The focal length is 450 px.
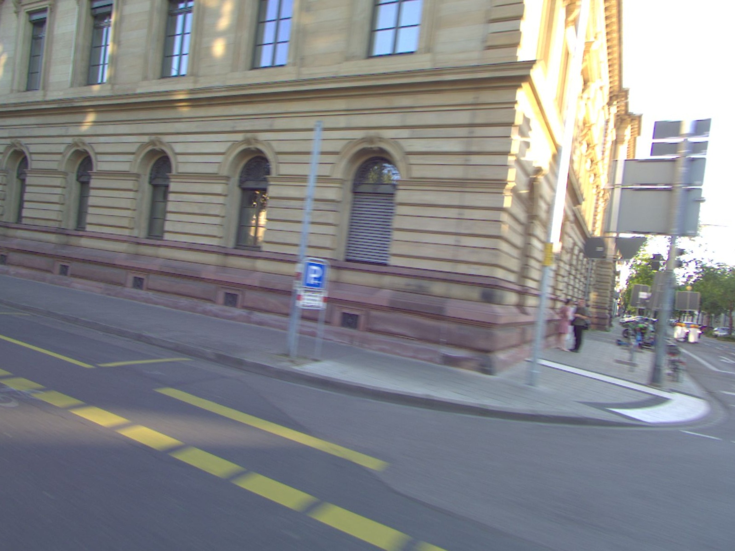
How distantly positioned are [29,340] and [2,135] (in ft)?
43.8

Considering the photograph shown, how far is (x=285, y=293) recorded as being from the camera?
10.9 meters

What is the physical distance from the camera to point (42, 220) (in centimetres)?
1506

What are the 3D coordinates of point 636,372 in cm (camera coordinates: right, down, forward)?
(743, 258, 1270)

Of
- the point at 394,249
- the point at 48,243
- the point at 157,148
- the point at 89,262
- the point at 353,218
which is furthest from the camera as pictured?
the point at 48,243

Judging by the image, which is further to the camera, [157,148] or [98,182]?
[98,182]

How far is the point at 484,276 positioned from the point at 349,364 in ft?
10.7

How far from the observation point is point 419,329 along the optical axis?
30.7ft

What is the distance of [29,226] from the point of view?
50.2 feet

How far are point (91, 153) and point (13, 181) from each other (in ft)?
15.5

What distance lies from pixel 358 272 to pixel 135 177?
303 inches

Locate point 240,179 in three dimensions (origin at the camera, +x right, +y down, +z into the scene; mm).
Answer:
(-3438, -2496, 12217)

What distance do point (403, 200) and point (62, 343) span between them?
6.85 meters

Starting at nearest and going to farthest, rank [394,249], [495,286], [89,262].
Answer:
[495,286]
[394,249]
[89,262]

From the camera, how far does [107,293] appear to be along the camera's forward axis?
43.3ft

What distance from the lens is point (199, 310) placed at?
462 inches

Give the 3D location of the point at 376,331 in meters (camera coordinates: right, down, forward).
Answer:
(0.19, 1.16, 9.78)

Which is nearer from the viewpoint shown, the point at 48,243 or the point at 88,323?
the point at 88,323

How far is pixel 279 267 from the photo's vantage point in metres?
11.0

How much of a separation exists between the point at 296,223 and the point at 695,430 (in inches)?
343

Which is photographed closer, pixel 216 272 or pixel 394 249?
pixel 394 249

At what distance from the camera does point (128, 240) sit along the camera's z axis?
43.4 feet

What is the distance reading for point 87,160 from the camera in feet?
49.1
